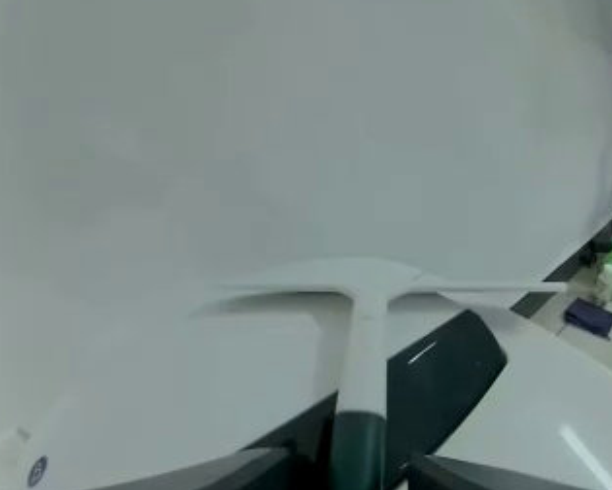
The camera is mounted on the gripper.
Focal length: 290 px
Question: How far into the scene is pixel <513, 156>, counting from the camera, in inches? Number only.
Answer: 20.9

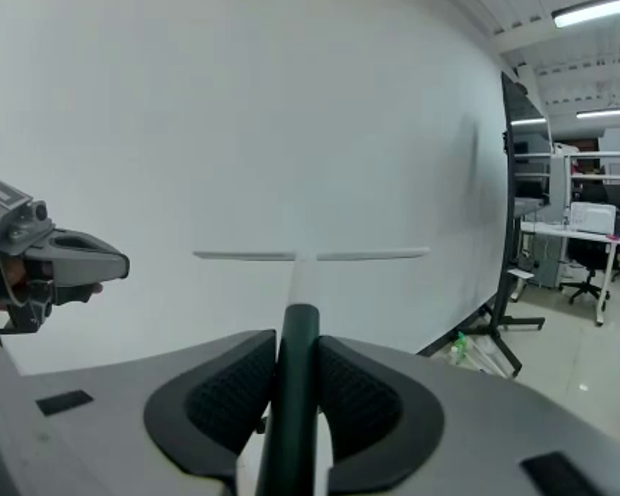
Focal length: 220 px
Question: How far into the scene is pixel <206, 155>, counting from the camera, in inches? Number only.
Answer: 23.2

